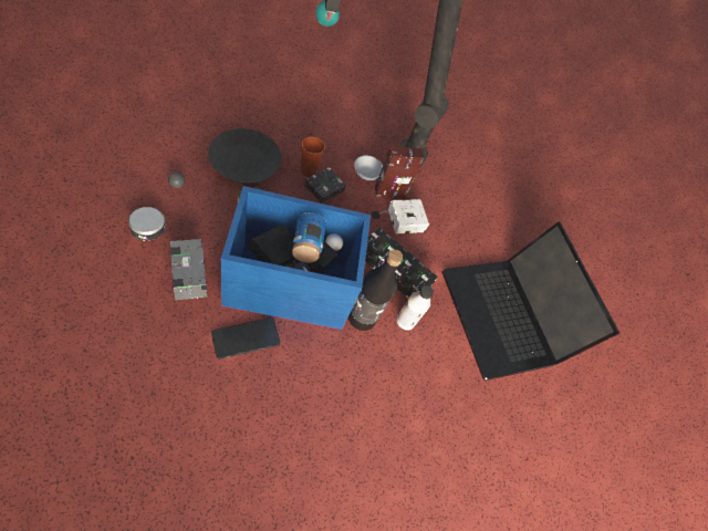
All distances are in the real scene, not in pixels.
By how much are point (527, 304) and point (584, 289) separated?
0.18m

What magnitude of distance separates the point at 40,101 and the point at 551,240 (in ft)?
4.82

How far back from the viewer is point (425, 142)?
1526mm

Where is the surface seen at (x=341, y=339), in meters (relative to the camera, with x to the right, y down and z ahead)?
(-0.031, 0.182, 1.239)

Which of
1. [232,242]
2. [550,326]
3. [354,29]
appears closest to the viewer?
[232,242]

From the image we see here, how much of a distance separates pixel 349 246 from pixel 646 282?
3.198 feet

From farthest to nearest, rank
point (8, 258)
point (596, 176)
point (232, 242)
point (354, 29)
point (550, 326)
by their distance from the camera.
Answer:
point (354, 29) > point (596, 176) > point (550, 326) > point (8, 258) > point (232, 242)

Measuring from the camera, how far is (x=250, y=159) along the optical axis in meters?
1.46

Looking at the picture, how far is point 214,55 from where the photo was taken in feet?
5.44

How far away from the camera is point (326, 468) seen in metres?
1.08

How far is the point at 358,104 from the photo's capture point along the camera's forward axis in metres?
1.69

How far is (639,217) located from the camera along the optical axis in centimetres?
170.8

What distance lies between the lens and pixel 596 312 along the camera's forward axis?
1226 millimetres

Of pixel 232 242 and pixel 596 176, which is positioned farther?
pixel 596 176

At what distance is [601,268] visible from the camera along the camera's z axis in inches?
61.00

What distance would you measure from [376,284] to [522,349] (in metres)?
0.49

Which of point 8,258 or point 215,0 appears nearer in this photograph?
point 8,258

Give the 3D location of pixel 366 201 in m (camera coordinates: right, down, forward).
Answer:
(0.038, -0.188, 1.481)

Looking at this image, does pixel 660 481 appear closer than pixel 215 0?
Yes

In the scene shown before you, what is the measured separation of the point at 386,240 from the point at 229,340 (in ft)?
1.57

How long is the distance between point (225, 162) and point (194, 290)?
44.1cm

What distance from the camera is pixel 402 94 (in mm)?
1766

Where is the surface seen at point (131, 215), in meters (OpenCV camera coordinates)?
(-0.556, -0.125, 1.248)
